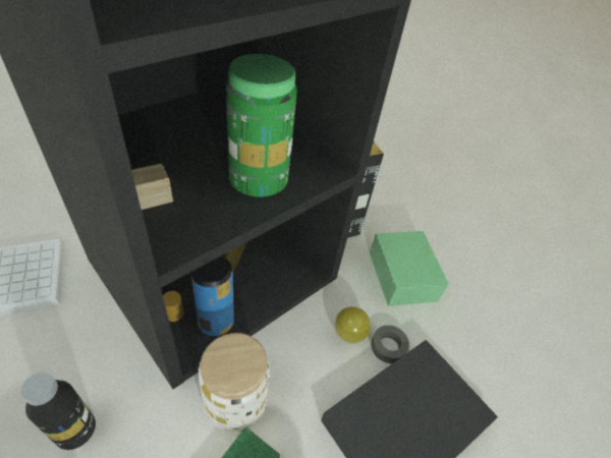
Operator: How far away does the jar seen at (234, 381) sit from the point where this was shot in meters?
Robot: Approximately 0.485 m.
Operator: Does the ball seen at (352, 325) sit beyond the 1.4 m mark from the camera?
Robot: No.
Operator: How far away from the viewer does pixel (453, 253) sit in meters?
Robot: Approximately 0.818 m.
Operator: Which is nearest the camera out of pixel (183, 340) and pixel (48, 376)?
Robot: Pixel (48, 376).
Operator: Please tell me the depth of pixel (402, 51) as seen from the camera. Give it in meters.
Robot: Approximately 1.444 m.
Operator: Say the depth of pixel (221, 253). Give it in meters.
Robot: Approximately 0.463 m.
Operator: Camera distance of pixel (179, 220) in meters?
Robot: Approximately 0.470 m.
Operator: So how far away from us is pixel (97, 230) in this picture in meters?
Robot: Approximately 0.473 m.
